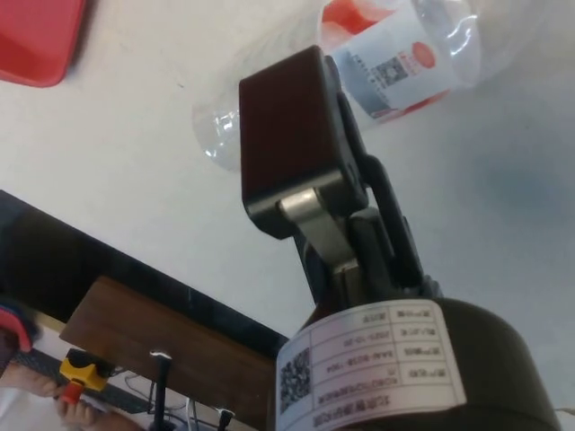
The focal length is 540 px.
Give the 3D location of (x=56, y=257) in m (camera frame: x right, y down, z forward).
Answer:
(-0.616, 0.085, 1.456)

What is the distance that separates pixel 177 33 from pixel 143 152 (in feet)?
0.43

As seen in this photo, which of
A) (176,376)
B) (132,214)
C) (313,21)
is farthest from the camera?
(176,376)

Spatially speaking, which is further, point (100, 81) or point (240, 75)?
point (100, 81)

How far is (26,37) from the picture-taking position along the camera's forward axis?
0.37 meters

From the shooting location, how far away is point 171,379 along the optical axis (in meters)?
1.08

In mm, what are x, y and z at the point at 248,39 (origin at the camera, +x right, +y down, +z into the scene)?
(-24, -110, 325)

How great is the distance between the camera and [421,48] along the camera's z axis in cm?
23.0

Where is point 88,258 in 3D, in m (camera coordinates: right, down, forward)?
(-0.520, 0.085, 1.423)

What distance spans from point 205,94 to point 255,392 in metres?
0.73

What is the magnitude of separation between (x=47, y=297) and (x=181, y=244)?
0.98 metres

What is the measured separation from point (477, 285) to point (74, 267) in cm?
120.2

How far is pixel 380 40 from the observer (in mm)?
234

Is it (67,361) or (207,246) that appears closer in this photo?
(207,246)

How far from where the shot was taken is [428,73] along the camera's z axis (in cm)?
23.8

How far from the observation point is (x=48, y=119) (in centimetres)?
44.8

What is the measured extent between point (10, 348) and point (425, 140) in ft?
3.57

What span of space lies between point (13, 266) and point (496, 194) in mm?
1449

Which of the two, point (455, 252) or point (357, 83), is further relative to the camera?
point (455, 252)

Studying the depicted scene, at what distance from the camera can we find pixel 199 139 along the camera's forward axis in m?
0.32

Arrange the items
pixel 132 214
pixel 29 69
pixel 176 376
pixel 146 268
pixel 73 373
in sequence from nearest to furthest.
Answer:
pixel 29 69
pixel 132 214
pixel 146 268
pixel 176 376
pixel 73 373

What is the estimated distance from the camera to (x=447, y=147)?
348 mm

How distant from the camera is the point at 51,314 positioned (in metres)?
1.16
